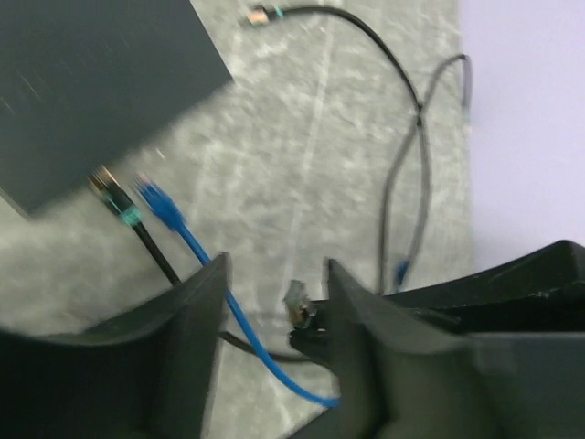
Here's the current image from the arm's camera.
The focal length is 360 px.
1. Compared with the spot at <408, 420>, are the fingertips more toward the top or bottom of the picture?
top
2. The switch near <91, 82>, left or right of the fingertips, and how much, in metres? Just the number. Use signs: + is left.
+0.105
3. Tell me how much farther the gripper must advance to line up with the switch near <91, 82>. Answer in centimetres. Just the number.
10.0
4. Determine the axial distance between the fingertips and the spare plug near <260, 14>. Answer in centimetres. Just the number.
25.6
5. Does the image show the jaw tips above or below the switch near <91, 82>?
below
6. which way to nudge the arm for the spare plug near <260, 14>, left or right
left
